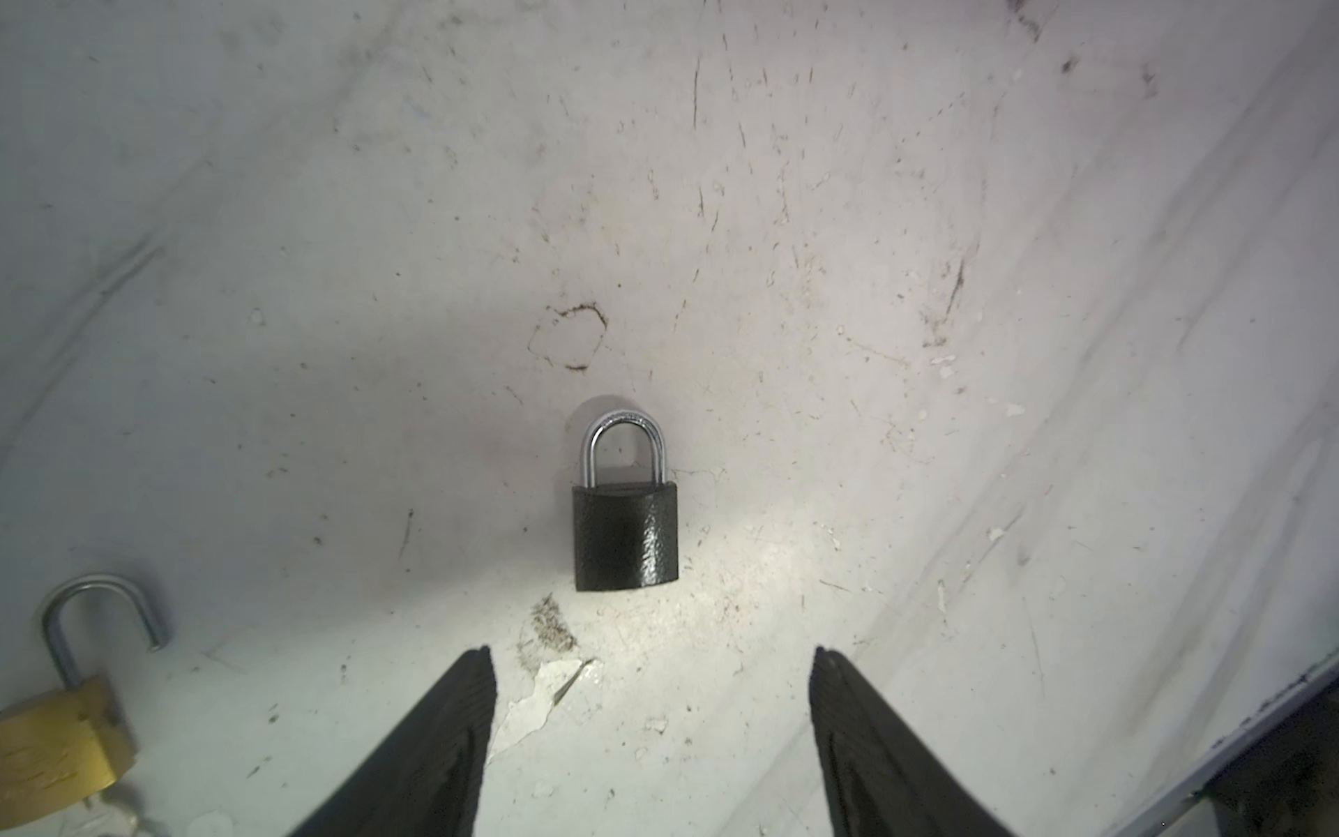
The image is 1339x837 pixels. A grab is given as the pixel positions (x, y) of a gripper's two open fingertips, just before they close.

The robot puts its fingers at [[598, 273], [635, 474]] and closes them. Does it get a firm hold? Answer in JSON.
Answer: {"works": false, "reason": "finger_hits_object"}

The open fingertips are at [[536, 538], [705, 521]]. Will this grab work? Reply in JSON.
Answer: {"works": true}

